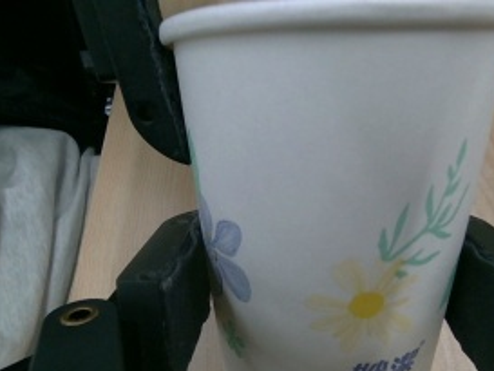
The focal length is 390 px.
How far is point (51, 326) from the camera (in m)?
0.063
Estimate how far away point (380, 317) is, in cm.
7.2
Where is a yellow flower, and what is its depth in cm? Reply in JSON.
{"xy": [362, 313], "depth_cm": 7.1}
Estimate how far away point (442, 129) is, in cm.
6.0
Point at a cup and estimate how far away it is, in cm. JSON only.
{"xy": [341, 89], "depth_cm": 5.5}
